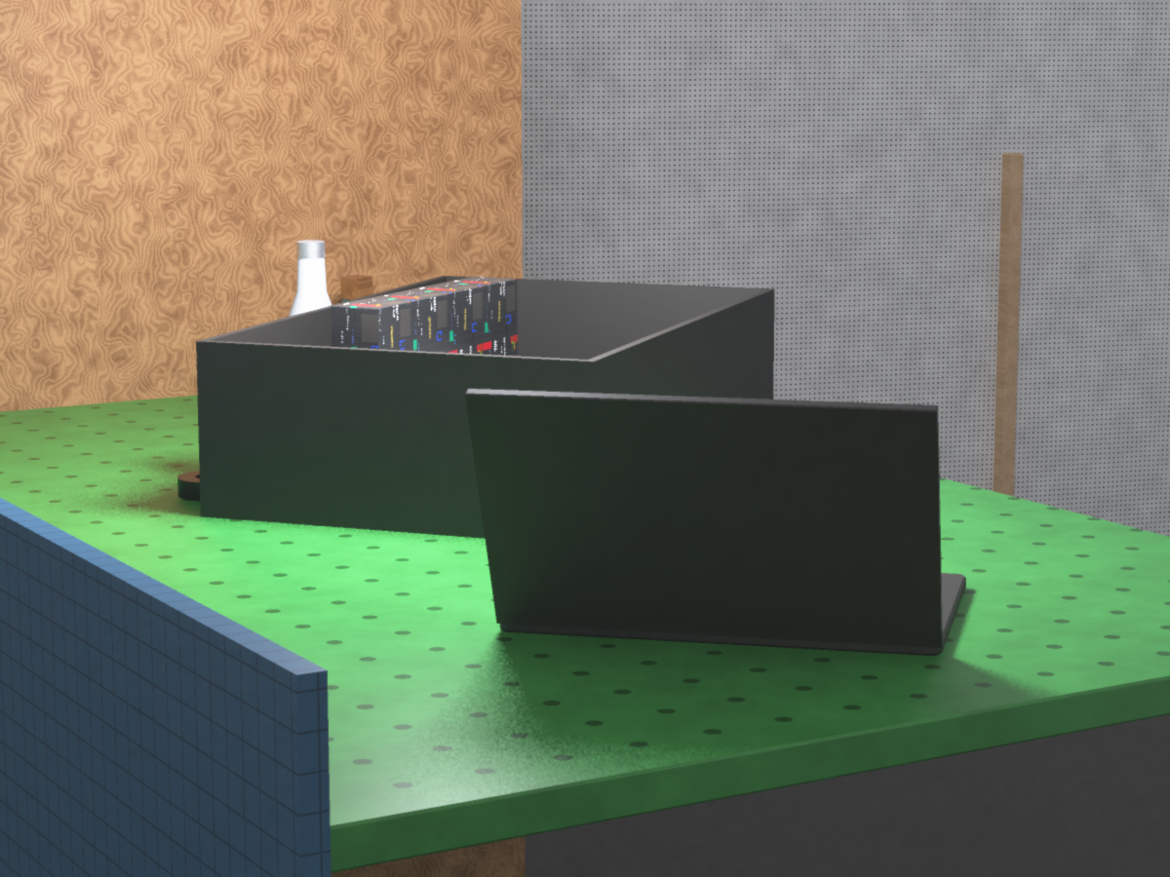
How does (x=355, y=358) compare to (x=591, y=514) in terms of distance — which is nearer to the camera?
(x=591, y=514)

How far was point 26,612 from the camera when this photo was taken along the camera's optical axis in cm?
195.9

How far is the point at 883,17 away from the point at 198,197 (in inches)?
94.27

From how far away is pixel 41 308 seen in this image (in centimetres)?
309.9

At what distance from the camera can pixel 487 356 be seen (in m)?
2.350

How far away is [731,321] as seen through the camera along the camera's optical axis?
2.720 metres

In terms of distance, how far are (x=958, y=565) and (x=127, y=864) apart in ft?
2.675

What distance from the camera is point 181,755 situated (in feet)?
5.582

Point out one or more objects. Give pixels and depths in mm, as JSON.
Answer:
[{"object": "laptop", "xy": [714, 519], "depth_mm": 1934}]

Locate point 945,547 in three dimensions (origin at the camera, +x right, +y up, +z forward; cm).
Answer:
(32.7, -9.9, 234.4)

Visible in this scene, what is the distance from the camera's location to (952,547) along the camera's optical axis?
2.344 m

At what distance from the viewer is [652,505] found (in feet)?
6.358

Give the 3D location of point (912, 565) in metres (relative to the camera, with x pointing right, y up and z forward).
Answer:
(0.243, -0.094, 1.920)

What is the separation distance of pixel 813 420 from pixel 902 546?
0.125 m

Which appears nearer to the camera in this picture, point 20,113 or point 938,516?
point 938,516

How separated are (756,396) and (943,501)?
338 mm

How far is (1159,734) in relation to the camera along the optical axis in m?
4.694

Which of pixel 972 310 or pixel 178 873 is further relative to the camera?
pixel 972 310
